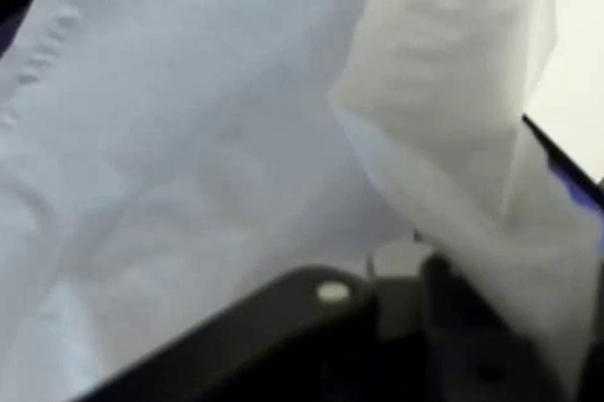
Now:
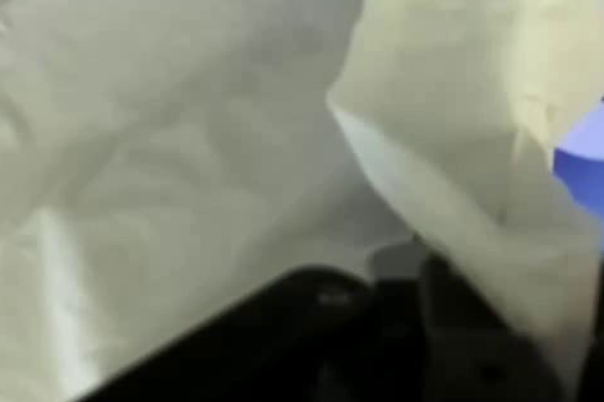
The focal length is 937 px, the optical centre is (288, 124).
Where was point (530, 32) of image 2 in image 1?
moved
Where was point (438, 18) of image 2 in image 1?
moved
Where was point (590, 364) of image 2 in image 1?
on the gripper
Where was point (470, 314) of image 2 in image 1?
on the gripper
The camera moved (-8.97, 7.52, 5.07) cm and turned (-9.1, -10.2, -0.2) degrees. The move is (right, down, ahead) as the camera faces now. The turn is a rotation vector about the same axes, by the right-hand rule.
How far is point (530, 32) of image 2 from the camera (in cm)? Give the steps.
In image 1: it moved, so can't triangulate
Depth ≈ 15.5 cm
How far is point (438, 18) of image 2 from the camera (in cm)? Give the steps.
In image 1: it moved, so can't triangulate
Depth ≈ 15.5 cm
